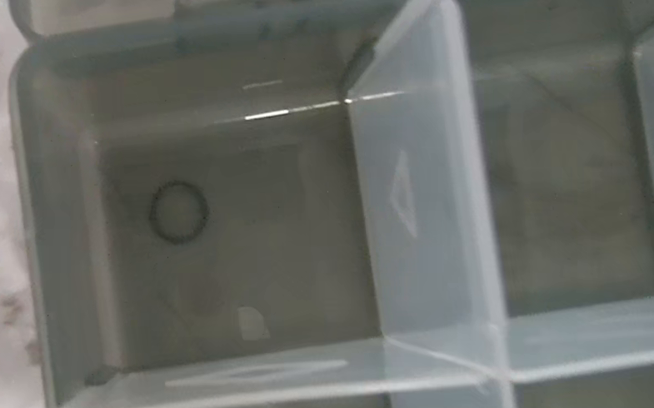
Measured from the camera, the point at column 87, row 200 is 139 mm away.
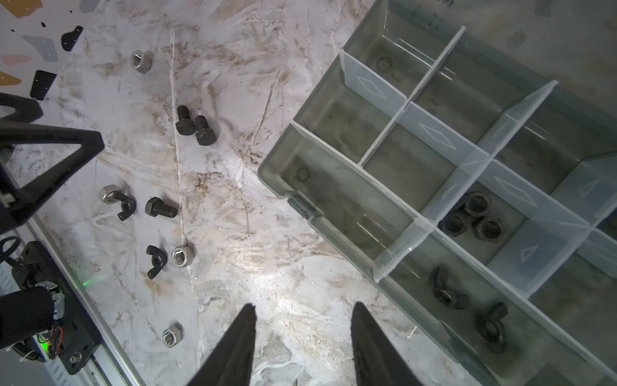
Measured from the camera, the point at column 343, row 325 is 235 mm away.
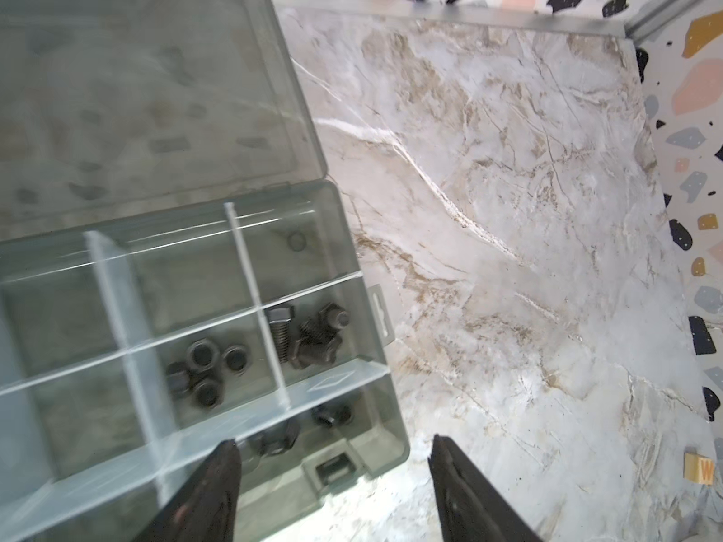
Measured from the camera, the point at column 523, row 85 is 375 mm away.
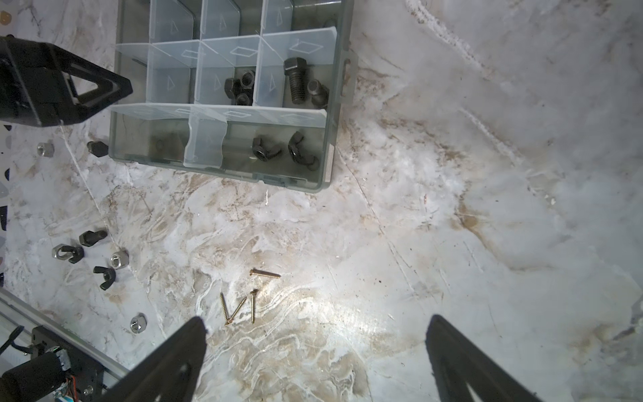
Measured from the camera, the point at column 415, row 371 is 228 mm away.
